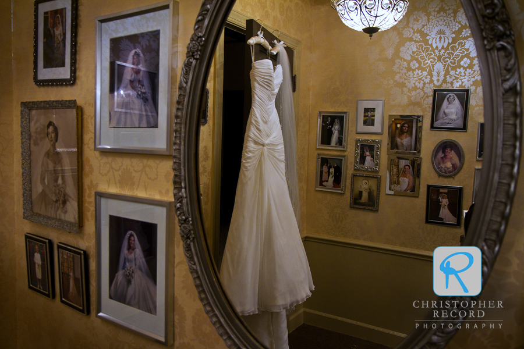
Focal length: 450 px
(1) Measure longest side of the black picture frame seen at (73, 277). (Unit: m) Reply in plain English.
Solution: The estimated length of the black picture frame seen at (73, 277) is 0.25 m.
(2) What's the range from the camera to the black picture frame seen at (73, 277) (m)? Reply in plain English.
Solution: The black picture frame seen at (73, 277) lies at roughly 1.64 m from the camera.
